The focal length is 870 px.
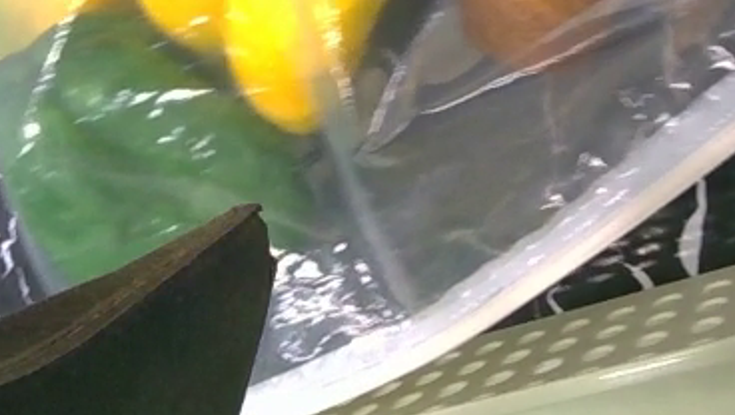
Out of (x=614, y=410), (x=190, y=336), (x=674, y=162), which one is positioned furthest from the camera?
(x=614, y=410)

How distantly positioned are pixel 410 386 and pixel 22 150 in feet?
0.41

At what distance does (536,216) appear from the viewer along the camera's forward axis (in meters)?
0.20

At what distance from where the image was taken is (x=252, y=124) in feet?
0.78

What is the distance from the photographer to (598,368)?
0.710ft

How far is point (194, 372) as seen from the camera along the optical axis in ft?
0.41

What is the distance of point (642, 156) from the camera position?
0.579ft

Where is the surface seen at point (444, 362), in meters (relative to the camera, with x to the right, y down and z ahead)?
(0.025, 0.048, 0.281)

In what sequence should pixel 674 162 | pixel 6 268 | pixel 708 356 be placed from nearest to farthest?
pixel 674 162 → pixel 708 356 → pixel 6 268

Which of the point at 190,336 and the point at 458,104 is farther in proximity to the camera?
the point at 458,104

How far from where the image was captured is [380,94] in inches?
8.31

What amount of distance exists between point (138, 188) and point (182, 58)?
1.38 inches

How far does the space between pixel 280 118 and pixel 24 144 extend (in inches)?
2.44

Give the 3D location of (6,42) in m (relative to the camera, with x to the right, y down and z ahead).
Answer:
(-0.096, -0.046, 0.252)

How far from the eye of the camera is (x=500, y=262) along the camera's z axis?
21.0 centimetres

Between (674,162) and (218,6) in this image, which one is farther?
(218,6)

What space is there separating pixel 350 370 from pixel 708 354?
93 millimetres

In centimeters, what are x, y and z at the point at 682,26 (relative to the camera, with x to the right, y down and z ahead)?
(6.5, -3.7, 16.9)

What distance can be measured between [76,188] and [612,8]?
0.14 m

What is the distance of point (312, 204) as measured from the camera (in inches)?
9.31

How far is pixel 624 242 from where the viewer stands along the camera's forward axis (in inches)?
10.70

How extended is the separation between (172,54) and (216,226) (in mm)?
110
